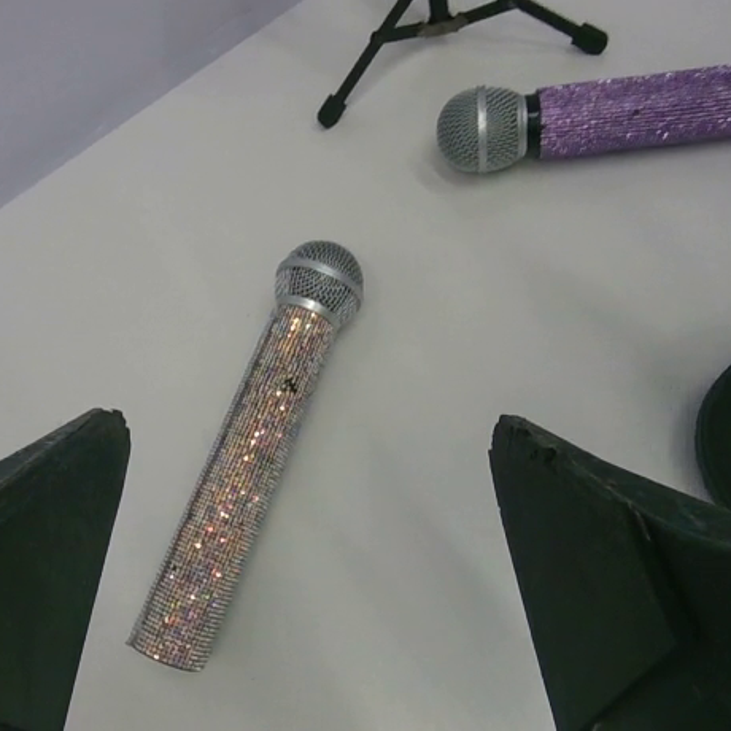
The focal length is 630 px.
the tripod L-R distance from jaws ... 18.3 centimeters right
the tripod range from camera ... 40.6 centimeters
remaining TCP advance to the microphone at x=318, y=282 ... 15.9 centimeters
